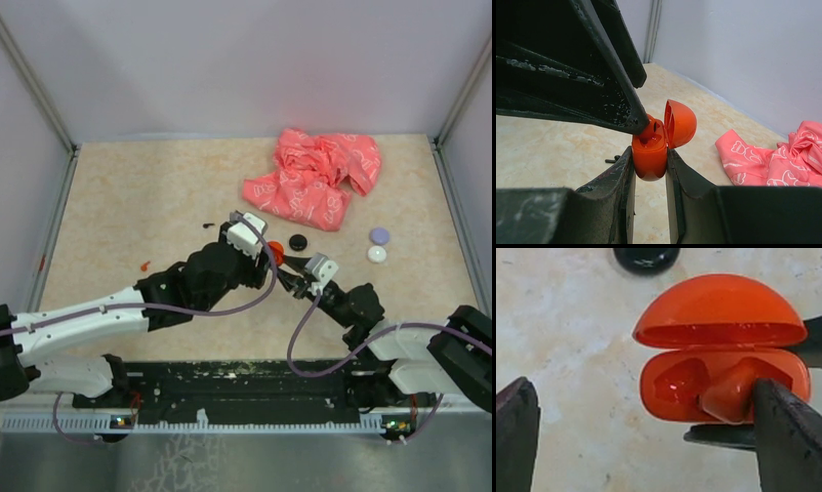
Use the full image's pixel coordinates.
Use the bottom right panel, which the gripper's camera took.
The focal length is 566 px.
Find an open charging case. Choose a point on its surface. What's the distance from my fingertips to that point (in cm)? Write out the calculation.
Where the fingertips would meet: pixel (647, 393), depth ~ 14.9 cm
Open charging case: pixel (720, 352), depth ~ 15.9 cm
Ahead = object depth - fingertip depth = 15.9 - 14.9 = 1.0 cm
Right of the fingertips ~ 2.1 cm
Down from the fingertips ~ -1.0 cm
Total distance = sqrt(ahead**2 + right**2 + down**2) = sqrt(1.0**2 + 2.1**2 + (-1.0)**2) = 2.5 cm
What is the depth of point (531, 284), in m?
0.411
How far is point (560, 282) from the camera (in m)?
0.412
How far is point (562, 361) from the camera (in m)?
0.388
